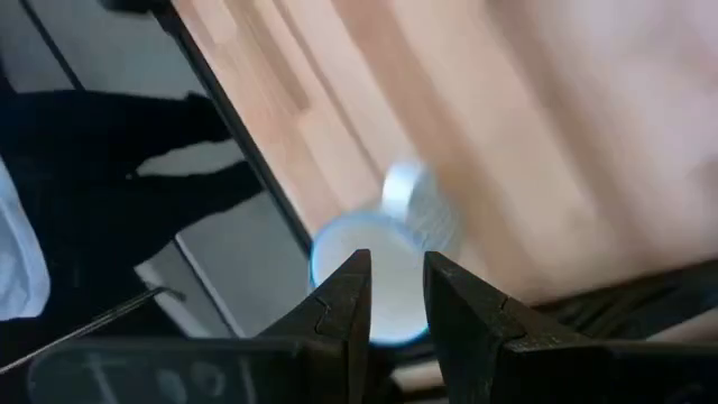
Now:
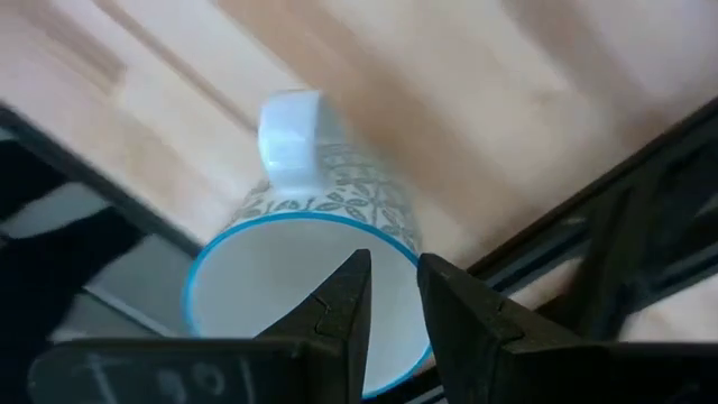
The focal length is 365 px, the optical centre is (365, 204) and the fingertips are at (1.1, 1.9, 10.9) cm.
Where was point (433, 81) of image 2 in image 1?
[502, 175]
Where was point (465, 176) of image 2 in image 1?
[505, 246]
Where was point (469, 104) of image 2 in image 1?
[523, 200]
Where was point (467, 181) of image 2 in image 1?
[506, 249]
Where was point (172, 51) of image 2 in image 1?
[342, 106]
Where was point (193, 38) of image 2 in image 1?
[358, 103]
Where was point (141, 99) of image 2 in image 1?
[311, 126]
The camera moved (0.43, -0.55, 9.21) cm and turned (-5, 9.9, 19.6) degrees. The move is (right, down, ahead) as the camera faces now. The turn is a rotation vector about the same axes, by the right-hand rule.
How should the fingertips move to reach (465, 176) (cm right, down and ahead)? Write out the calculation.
In image 1: (505, 246)
Lens distortion: small
With the camera's turn undone = (505, 246) rotated by (5, -9.9, -19.6) degrees = (438, 177)
Parallax in x = 438 - 465 = -27 px
Pixels from centre = 438 - 365 = 73 px
Depth = (focal length × move right - pixels from centre × move ahead) / parallax = (365 × 0.43 - 73 × 9.21) / (-27) = (156.95 - 672.33) / (-27) = -515.38 / (-27) = 19.1 cm
Right of the camera = (x - centre x) × depth / focal length = (465 - 365) × 19.1 / 365 = 5.2 cm
Down from the camera = (y - centre y) × depth / focal length = (176 - 204) × 19.1 / 365 = -1.5 cm
Offset = (right, down, depth) - fingertips = (5.2, -1.5, 19.1) - (1.1, 1.9, 10.9) = (4.1, -3.4, 8.2) cm
Between the fingers? no
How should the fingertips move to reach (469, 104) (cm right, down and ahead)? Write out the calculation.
In image 1: (523, 200)
Lens distortion: small
With the camera's turn undone = (523, 200) rotated by (5, -9.9, -19.6) degrees = (440, 129)
Parallax in x = 440 - 469 = -29 px
Pixels from centre = 440 - 365 = 75 px
Depth = (focal length × move right - pixels from centre × move ahead) / parallax = (365 × 0.43 - 75 × 9.21) / (-29) = (156.95 - 690.75) / (-29) = -533.8 / (-29) = 18.4 cm
Right of the camera = (x - centre x) × depth / focal length = (469 - 365) × 18.4 / 365 = 5.2 cm
Down from the camera = (y - centre y) × depth / focal length = (104 - 204) × 18.4 / 365 = -5.0 cm
Offset = (right, down, depth) - fingertips = (5.2, -5.0, 18.4) - (1.1, 1.9, 10.9) = (4.1, -6.9, 7.5) cm
Between the fingers? no
